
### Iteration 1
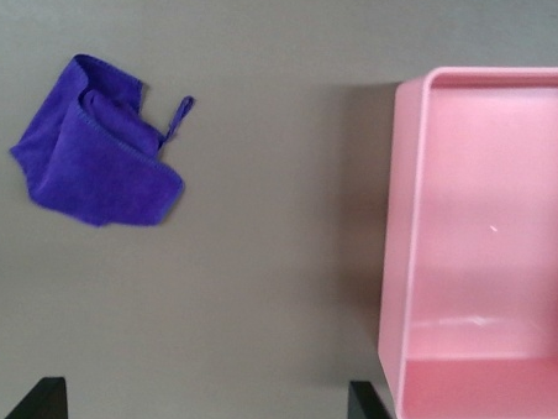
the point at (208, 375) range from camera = 0.536 meters

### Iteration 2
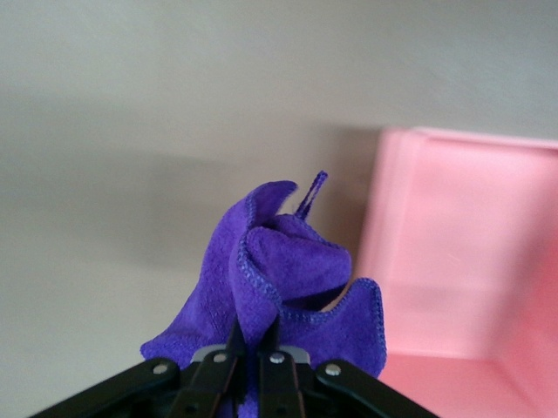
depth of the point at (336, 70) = 0.346 meters
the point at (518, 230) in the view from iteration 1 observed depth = 0.518 meters

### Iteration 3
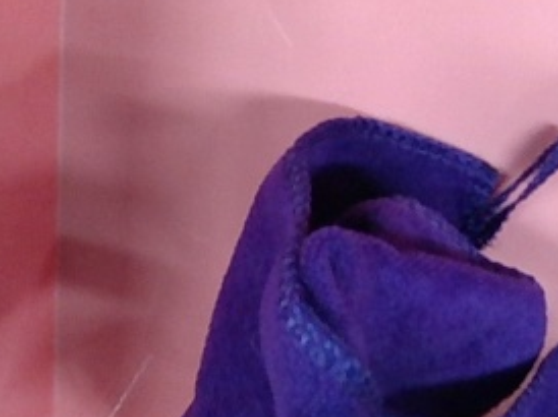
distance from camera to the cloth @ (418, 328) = 0.174 meters

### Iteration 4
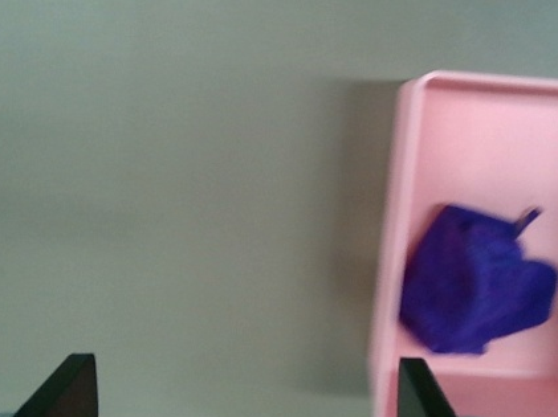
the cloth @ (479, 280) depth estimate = 0.468 meters
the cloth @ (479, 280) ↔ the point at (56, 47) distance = 0.444 meters
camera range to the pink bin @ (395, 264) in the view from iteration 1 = 0.467 meters
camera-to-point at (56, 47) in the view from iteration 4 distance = 0.468 meters
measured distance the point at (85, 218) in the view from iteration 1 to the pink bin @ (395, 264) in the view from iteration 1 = 0.310 meters
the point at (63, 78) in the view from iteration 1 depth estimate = 0.436 meters
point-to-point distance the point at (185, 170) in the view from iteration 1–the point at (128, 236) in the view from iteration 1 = 0.094 meters
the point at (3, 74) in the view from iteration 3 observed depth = 0.206 meters
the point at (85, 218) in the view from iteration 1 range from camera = 0.469 meters
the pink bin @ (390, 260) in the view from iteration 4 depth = 0.455 meters
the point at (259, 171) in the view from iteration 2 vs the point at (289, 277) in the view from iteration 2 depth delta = 0.217 meters
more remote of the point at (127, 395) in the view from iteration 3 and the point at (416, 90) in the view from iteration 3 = The point at (127, 395) in the view from iteration 3
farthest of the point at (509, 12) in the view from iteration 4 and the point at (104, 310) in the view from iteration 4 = The point at (104, 310) in the view from iteration 4
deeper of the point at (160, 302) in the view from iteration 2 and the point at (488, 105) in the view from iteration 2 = The point at (160, 302) in the view from iteration 2
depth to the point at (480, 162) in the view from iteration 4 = 0.491 meters
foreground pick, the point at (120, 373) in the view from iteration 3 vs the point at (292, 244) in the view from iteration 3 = The point at (292, 244) in the view from iteration 3
